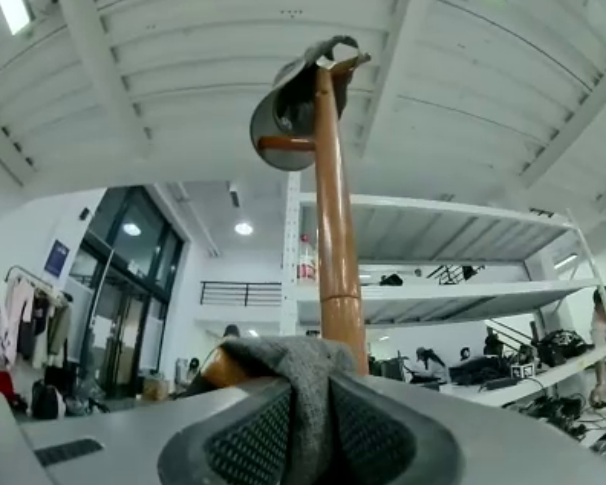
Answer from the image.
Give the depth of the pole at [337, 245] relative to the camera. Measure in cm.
17.8 centimetres

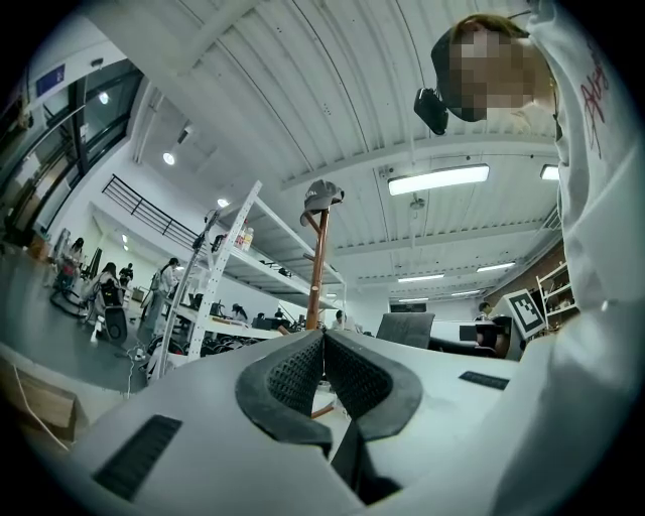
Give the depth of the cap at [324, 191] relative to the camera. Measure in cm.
57.2 centimetres

